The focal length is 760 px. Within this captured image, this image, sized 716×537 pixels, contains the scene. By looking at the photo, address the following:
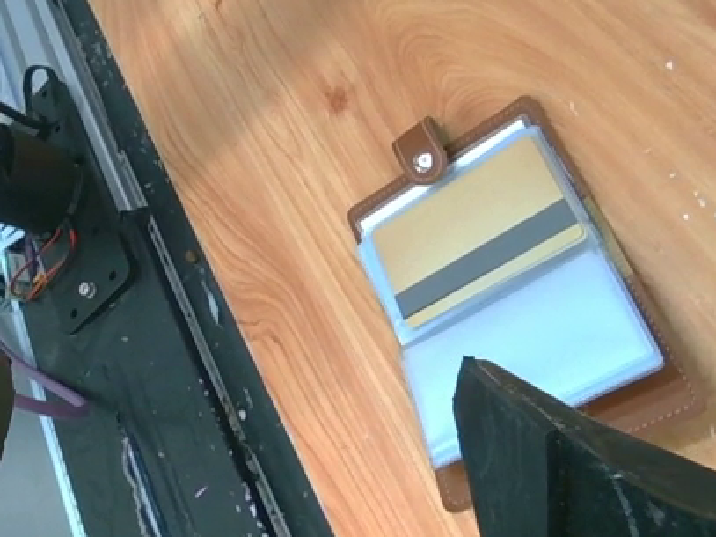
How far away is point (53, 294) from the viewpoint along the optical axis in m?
0.49

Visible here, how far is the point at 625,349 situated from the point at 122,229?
31.3 cm

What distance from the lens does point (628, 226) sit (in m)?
0.32

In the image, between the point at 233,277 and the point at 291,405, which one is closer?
the point at 291,405

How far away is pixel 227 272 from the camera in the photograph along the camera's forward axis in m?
0.42

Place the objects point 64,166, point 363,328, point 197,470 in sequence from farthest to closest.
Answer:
point 64,166, point 197,470, point 363,328

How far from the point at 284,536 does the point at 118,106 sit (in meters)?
0.31

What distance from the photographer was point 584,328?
0.970 ft

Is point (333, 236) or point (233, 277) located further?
point (233, 277)

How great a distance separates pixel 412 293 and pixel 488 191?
0.06 meters

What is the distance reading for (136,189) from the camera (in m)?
0.49

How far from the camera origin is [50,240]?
49.3cm

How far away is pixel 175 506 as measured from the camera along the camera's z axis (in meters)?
0.40

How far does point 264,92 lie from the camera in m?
0.44

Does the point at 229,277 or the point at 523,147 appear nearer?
the point at 523,147

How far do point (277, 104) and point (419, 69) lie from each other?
89 millimetres

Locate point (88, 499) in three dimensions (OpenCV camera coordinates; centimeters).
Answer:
(-16.2, 13.9, 43.5)

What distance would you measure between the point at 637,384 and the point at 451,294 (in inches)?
3.45

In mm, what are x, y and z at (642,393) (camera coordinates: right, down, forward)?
(99, 44, 280)

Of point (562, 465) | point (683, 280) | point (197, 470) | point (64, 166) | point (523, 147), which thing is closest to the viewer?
point (562, 465)

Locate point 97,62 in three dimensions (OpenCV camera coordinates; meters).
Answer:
(-0.193, -0.153, 0.542)

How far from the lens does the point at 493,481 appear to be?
127mm

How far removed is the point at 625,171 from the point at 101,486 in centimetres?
32.8
